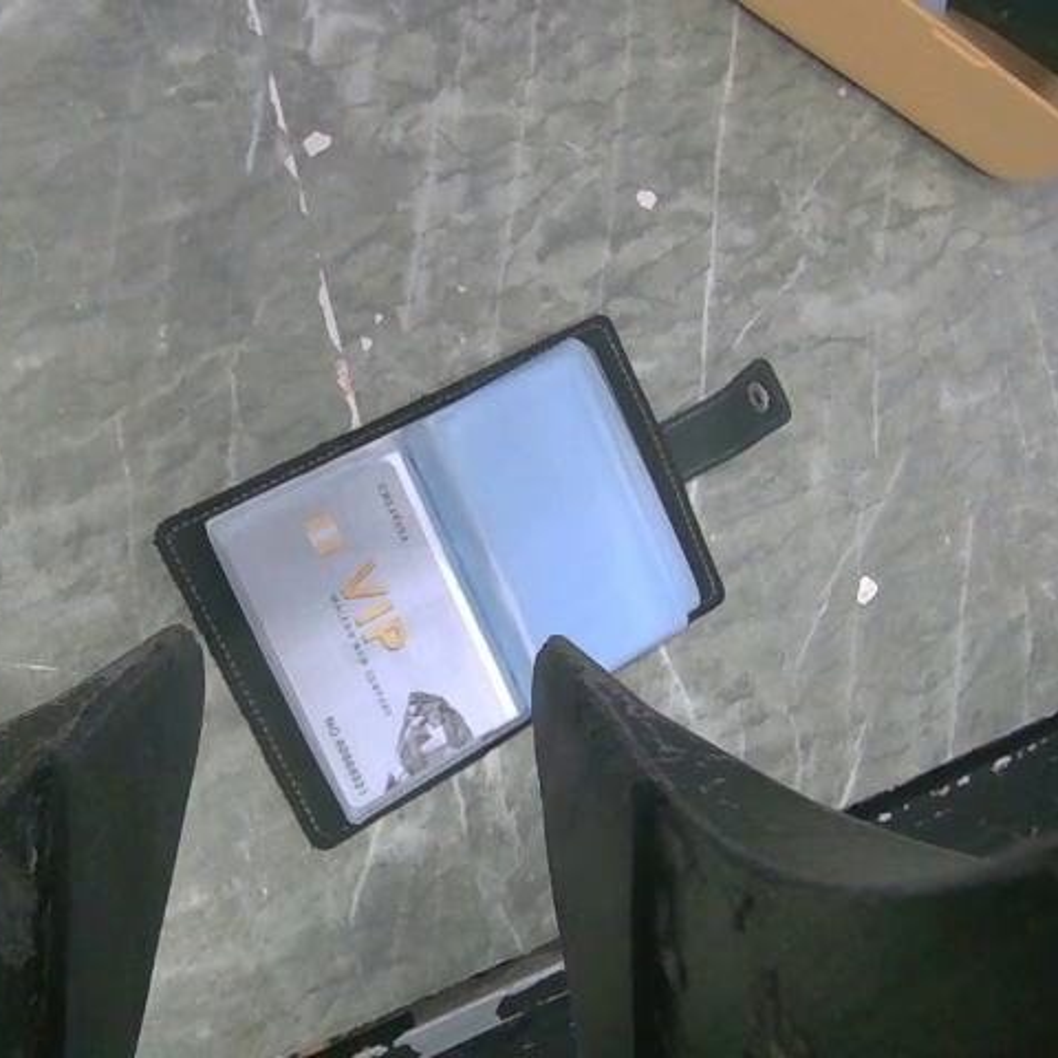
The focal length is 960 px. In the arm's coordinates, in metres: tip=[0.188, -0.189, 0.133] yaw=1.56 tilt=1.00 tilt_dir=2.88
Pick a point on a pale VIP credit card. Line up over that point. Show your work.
Pale VIP credit card: at (333, 556)
Where the gripper would land: (226, 622)
Error right in the image ≈ 0.030 m
Error up in the image ≈ 0.018 m
Image right, in the arm's axes = (cos(yaw), sin(yaw)) = (cos(1.56), sin(1.56)) = (0.011, 1.000)
Image up, in the arm's axes = (-sin(yaw), cos(yaw)) = (-1.000, 0.011)
Move = error right × image right + error up × image up = 0.030 × (0.011, 1.000) + 0.018 × (-1.000, 0.011) = (-0.018, 0.030) m
Goal = tip + move = (0.188, -0.189) + (-0.018, 0.030) = (0.170, -0.159) m
Length of the move = √((-0.018)² + 0.030²) = 0.035 m
Lined up before moving (within 0.02 m)? 0.035 ≥ 0.02, so no
